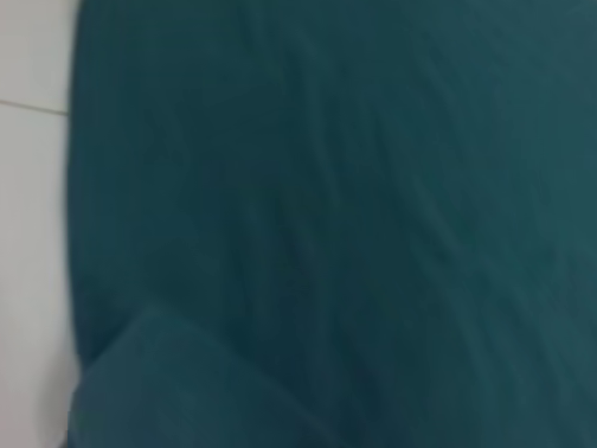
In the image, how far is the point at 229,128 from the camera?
0.36m

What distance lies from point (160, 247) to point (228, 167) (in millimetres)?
63

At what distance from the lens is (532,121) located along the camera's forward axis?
1.665 ft

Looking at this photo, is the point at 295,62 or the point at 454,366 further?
the point at 295,62

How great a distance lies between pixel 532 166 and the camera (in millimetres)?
477

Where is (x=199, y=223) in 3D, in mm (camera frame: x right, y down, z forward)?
(-44, 0, 318)

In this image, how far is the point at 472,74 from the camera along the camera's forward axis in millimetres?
504

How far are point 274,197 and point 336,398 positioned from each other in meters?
0.10

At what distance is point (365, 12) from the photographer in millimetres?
481

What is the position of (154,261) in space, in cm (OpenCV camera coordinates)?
(-5.9, 1.5, 29.5)

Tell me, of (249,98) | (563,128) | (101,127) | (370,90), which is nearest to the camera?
(101,127)

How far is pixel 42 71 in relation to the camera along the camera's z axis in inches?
12.95

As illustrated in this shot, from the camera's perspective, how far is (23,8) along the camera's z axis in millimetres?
344

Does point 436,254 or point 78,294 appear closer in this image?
point 78,294

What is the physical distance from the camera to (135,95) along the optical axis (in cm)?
34.4

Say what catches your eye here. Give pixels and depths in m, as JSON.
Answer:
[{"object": "shirt", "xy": [390, 197], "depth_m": 0.394}]

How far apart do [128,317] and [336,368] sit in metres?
0.09

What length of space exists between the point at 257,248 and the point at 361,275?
0.185 feet
